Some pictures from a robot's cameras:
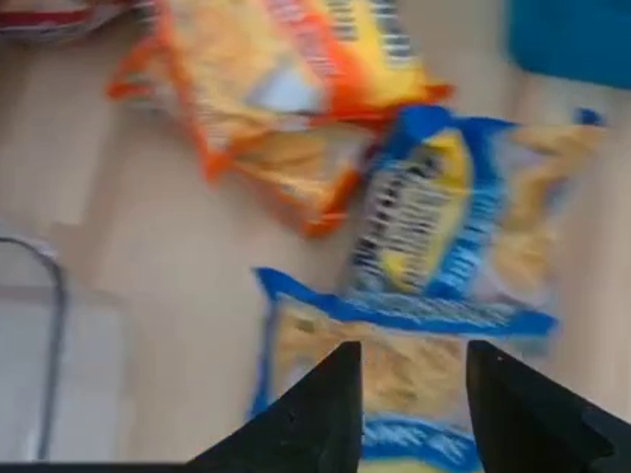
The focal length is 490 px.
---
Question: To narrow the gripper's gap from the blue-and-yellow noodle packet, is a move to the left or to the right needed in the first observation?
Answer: Right.

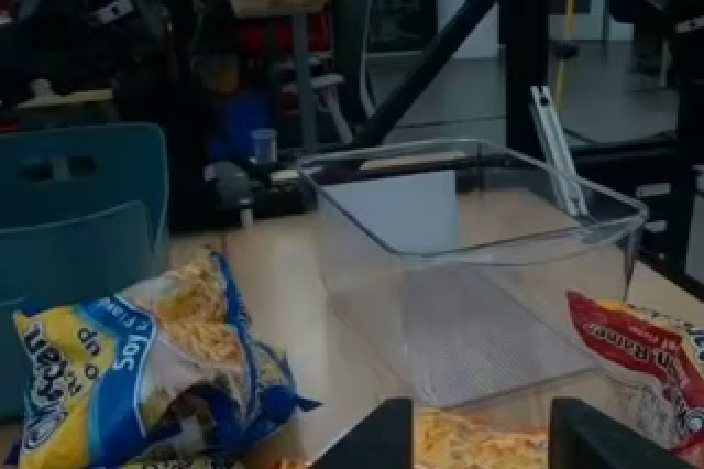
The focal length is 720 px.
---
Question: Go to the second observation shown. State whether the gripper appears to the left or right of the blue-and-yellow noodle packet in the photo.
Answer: Right.

